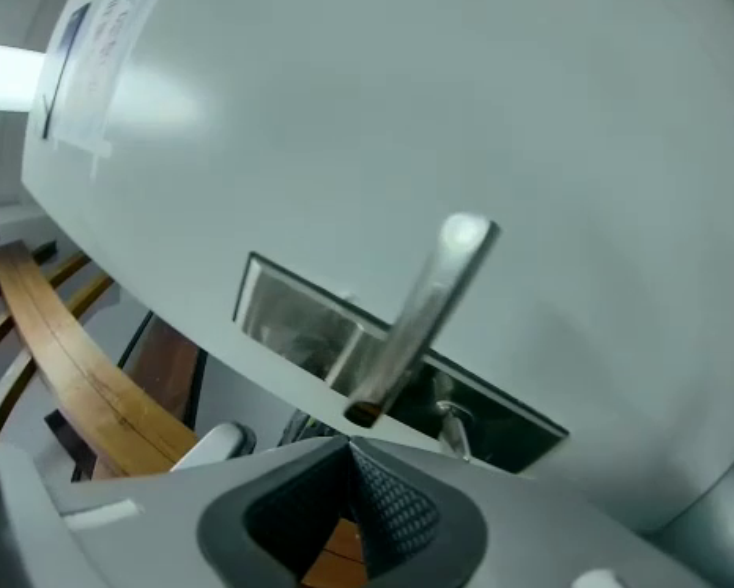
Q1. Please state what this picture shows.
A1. The picture shows a tilted, close view of a pale door with a metallic lever handle, with a dark gripper at the bottom edge and wooden furniture to the left.

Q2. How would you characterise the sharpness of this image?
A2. The image is somewhat soft, with blur visible in several areas.

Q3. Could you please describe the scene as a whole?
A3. A pale door fills most of the view and bears a shiny lever handle on a reflective rectangular backplate, with a paper notice near the upper left. Curved wooden slats and other objects are visible beyond the door on the left. The dark, textured fingers of a gripper appear at the bottom of the frame.

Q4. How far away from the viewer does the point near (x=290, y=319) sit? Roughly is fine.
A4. 18 centimeters

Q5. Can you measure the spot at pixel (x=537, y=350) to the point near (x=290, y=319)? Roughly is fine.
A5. 20 centimeters

